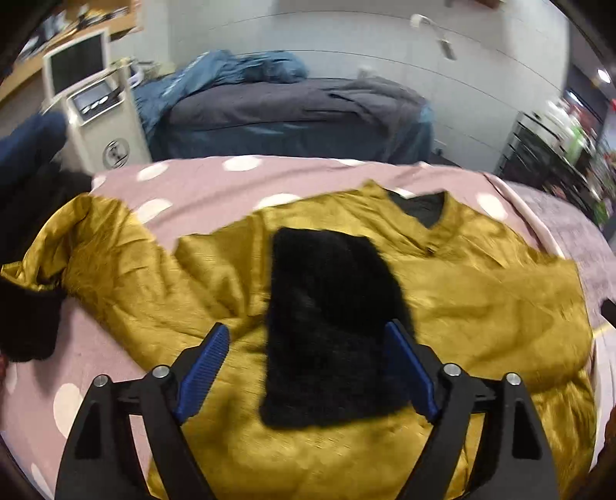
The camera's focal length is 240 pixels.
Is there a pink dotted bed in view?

Yes.

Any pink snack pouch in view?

No.

